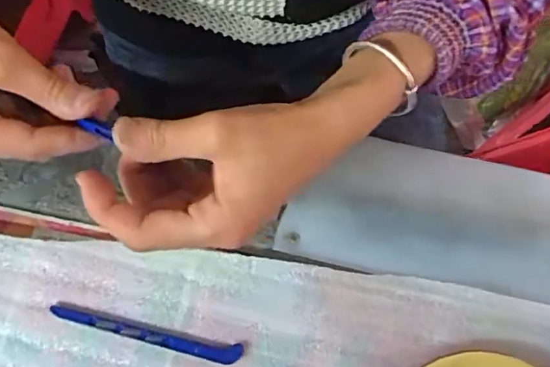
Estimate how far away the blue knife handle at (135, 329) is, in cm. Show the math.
Endpoints: (50, 311), (243, 356)
Physical size: about 12.4 cm
Size in pixels = sqrt((243 - 50)^2 + (356 - 311)^2) = 198 px
Focal length: about 500 px
Depth = focal length * physical size / size in pixels = 500 * 12.4 / 198 = 31.3 cm
